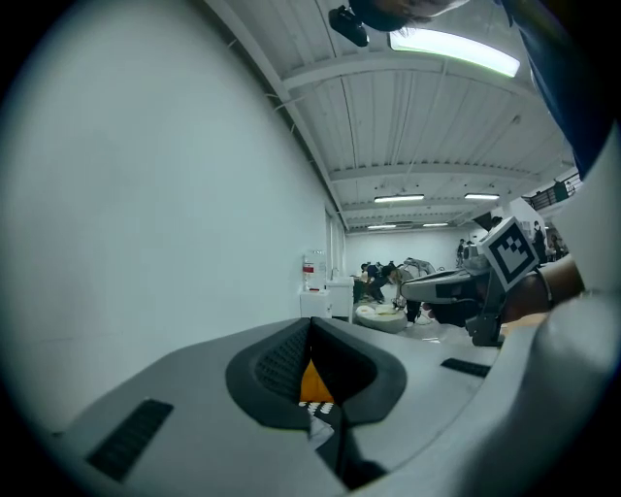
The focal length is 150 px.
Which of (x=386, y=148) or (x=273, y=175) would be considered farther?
(x=386, y=148)

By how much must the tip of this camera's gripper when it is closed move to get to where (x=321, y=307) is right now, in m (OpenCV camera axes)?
(0.133, 0.653, 1.488)

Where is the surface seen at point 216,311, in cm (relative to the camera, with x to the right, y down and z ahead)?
(-44.5, 31.8, 60.8)

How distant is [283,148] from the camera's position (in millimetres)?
1440

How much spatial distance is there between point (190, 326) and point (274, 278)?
702mm

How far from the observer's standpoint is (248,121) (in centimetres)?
88.1

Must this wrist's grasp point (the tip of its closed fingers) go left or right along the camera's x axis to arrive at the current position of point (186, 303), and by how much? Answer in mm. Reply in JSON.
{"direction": "left", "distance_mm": 506}

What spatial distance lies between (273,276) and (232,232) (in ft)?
1.622

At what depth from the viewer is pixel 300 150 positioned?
1.940 metres

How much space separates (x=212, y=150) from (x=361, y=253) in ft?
16.834

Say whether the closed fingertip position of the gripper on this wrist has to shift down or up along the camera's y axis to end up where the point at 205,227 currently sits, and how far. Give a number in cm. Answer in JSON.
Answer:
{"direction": "up", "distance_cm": 13.6}

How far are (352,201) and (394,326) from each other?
349.3 cm

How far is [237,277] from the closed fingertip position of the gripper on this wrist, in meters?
0.788

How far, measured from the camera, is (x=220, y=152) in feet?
2.195

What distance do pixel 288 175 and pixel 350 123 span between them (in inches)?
50.57

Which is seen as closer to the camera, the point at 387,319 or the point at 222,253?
the point at 222,253

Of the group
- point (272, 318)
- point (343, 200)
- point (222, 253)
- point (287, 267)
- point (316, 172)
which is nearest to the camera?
point (222, 253)

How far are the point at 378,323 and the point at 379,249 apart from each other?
10.471 ft

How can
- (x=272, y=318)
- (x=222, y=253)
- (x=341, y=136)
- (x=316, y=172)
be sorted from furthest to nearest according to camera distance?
(x=316, y=172), (x=341, y=136), (x=272, y=318), (x=222, y=253)

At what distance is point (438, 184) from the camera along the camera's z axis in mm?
2873

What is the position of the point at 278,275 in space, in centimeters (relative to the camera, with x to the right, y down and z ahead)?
(-25.3, 25.0, 120.2)

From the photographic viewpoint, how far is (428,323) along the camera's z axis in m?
2.137

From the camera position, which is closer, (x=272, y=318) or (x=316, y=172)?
(x=272, y=318)

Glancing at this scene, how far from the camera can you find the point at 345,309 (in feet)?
8.979

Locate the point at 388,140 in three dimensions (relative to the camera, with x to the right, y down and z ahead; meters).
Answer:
(1.298, -1.723, 1.933)

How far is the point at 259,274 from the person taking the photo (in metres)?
0.963

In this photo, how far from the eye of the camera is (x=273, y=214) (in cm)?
118.4
